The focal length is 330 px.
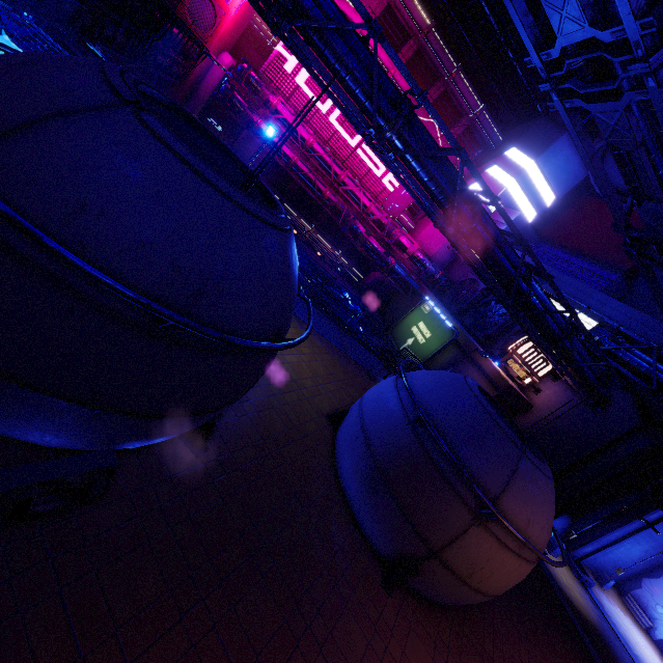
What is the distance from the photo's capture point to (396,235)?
38.1 meters

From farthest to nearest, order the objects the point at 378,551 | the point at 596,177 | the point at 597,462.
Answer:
1. the point at 597,462
2. the point at 378,551
3. the point at 596,177

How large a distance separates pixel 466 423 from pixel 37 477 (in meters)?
9.58

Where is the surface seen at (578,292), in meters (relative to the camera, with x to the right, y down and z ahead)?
(20.00, -3.19, 26.91)

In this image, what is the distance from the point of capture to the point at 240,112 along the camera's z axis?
3456 cm

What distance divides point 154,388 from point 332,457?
7.93 metres

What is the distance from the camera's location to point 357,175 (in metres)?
39.8

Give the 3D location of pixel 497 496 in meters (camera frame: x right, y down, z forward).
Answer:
(4.44, 4.41, 8.88)

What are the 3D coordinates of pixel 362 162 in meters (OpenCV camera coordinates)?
(3.68, -19.94, 39.19)

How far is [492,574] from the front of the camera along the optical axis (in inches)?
352

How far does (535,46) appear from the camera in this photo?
254 inches

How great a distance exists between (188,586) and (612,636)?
1116 inches

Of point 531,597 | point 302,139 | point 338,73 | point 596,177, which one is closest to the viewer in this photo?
point 338,73

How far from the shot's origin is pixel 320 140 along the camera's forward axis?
36377 millimetres

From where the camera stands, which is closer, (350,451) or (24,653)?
(24,653)

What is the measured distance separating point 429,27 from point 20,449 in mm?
46362

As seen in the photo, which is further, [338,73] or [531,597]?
[531,597]

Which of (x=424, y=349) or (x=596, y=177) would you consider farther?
(x=424, y=349)

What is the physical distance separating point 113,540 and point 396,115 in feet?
46.0

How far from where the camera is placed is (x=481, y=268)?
49.4 feet

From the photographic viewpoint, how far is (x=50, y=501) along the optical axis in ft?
16.1

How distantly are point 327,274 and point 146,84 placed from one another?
92.0ft

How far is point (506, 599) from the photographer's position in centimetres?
1380
